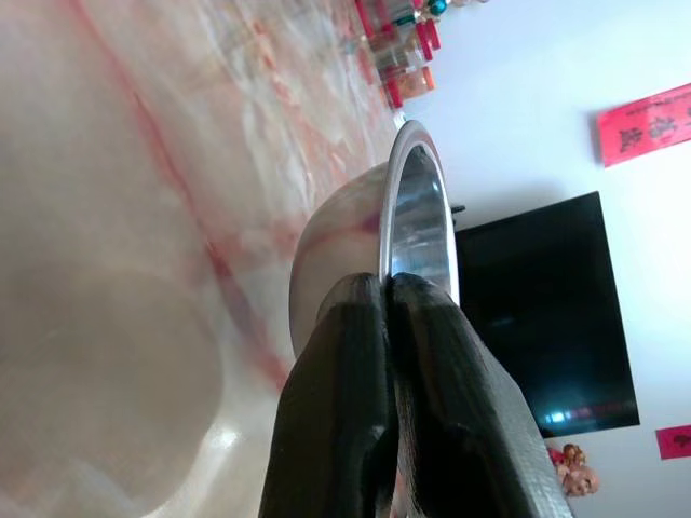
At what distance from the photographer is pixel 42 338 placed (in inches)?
4.11

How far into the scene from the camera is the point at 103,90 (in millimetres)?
150

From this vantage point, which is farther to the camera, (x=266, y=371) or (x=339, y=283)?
(x=266, y=371)

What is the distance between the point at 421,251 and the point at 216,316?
9.8 centimetres

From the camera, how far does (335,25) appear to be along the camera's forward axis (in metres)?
0.570

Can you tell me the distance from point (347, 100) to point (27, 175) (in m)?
0.435

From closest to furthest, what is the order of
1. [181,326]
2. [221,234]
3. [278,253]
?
[181,326] < [221,234] < [278,253]

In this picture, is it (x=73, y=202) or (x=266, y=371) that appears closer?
(x=73, y=202)

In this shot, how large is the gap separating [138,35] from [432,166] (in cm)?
13.3

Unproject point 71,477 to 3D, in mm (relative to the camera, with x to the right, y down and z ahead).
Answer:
(-67, 50, 103)

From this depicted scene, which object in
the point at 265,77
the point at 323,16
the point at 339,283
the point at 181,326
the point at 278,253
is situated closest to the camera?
the point at 339,283

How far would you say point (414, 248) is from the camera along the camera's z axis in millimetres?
210

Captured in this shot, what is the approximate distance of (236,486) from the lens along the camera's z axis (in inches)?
6.08

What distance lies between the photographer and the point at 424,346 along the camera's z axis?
7.0 cm

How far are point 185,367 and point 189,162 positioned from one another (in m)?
0.087

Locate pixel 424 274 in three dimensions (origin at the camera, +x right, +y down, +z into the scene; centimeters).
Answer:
(3.3, 0.4, 20.8)

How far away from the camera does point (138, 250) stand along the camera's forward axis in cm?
14.3

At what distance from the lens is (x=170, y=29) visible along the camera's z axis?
0.199 metres

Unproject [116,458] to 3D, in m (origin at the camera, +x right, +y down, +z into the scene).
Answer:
(-0.062, 0.050, 0.114)

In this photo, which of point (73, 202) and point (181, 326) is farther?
point (181, 326)

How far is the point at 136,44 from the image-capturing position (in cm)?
17.4

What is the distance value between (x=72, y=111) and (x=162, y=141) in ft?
0.127

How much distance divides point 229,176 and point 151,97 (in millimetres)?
49
